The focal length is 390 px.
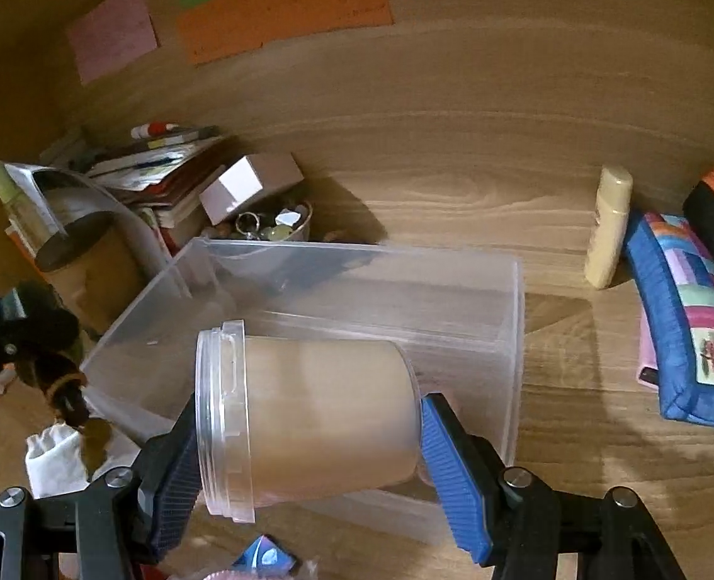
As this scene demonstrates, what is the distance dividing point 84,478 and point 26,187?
26.6 cm

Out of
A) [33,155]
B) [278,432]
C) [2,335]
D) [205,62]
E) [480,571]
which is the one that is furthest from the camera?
[33,155]

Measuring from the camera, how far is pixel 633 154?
0.25 meters

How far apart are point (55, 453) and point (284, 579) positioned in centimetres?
17.2

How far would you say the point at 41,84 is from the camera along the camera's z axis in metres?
0.35

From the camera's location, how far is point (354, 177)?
1.185 ft

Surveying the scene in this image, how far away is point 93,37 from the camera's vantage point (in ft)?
1.00

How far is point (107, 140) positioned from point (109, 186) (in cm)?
17.7

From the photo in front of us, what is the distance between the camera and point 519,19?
22.3 centimetres

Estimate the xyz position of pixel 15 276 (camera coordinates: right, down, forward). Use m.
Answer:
(-0.438, -0.023, 0.359)

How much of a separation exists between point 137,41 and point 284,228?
27.5cm

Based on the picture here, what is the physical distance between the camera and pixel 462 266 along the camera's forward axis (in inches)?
9.53

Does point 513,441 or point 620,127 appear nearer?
point 513,441

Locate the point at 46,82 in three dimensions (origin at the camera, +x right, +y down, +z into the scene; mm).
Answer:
(-421, -301, 353)

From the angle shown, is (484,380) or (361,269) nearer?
(484,380)

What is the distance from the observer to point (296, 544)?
0.597ft

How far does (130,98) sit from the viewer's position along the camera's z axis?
0.36m
